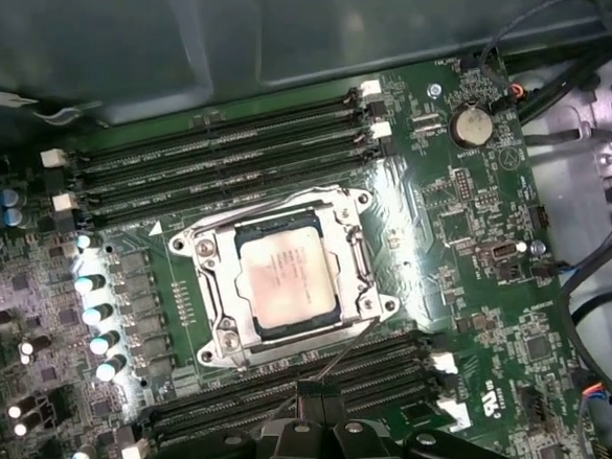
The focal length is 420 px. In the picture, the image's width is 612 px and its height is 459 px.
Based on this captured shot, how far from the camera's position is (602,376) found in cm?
21.6

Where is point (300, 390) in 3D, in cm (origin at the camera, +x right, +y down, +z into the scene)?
(-0.2, 5.5, 14.2)

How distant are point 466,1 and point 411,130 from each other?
6.4 centimetres

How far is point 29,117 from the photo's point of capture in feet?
0.555

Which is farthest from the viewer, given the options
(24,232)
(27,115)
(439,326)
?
(439,326)

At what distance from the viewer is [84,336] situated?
0.191m

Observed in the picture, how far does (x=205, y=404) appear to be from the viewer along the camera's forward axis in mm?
196

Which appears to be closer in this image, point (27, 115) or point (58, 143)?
point (27, 115)

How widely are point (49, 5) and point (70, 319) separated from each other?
0.137 m

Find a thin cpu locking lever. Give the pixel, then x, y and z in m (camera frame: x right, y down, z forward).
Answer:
(352,348), at (0.023, 0.060, 0.207)

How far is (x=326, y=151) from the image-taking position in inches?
8.22

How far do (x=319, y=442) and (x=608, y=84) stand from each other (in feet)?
0.852

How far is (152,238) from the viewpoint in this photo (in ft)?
0.648

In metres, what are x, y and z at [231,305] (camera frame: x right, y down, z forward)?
(-0.035, 0.036, 0.196)

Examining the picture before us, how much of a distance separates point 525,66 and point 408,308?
160 mm

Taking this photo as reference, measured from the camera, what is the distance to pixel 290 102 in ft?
0.682

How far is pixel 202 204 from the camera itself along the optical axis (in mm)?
201

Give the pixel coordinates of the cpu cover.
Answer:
(352,254)

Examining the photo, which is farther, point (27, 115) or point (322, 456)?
point (27, 115)
